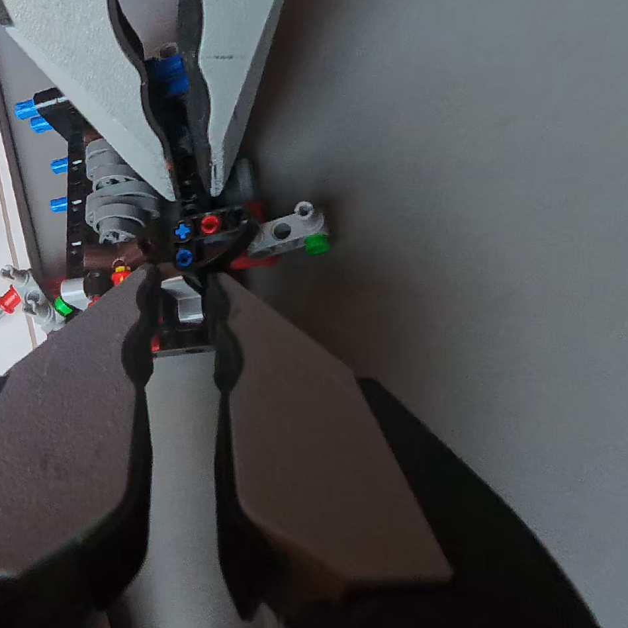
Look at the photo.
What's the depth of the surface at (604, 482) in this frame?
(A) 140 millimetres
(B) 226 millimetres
A
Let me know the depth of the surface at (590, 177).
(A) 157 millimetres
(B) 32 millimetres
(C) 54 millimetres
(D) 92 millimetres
A
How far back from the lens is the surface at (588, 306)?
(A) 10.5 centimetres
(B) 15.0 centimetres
B
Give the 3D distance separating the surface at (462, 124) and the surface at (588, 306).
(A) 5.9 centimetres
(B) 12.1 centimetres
A
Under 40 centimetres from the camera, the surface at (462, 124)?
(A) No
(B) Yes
B
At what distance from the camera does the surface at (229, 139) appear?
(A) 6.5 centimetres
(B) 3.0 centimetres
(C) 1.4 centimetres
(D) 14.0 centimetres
D
